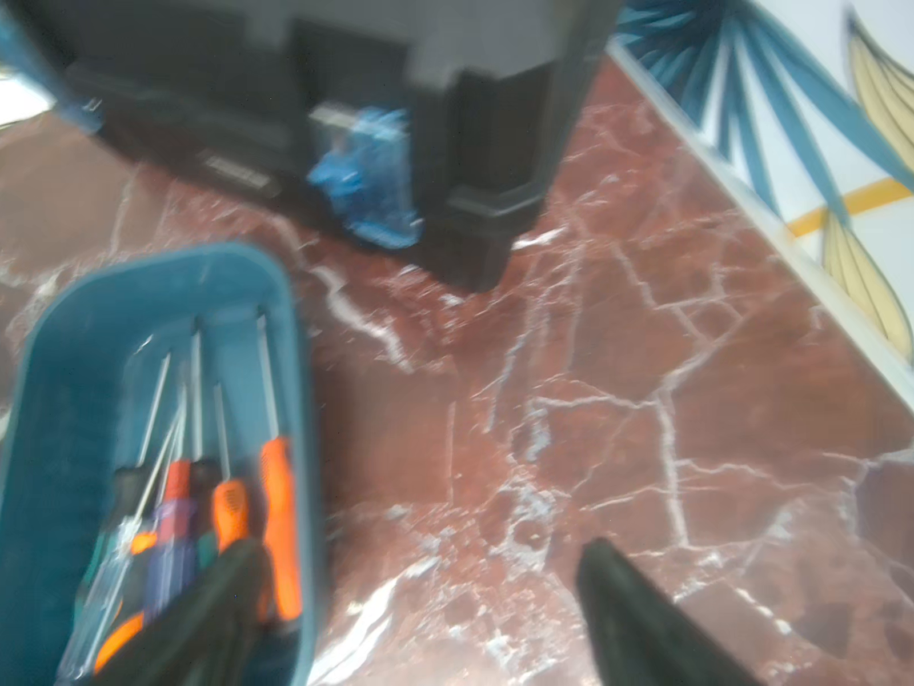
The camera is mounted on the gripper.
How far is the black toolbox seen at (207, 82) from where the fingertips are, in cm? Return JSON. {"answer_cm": 22.9}
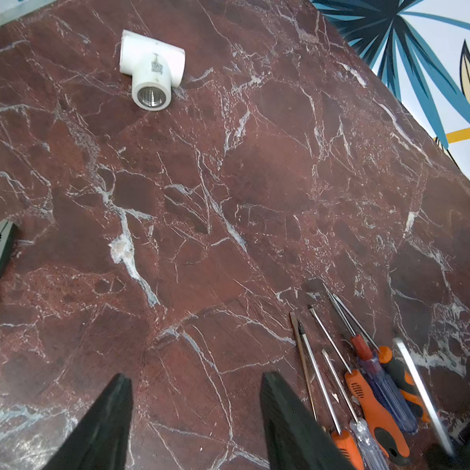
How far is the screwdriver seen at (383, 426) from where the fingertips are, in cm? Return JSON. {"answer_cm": 26.4}
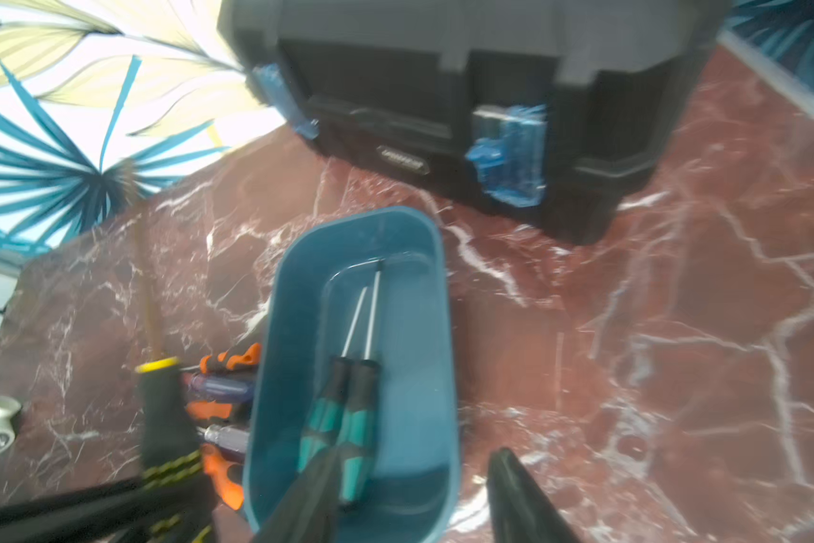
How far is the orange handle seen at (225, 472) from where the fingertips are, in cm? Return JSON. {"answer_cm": 28.5}
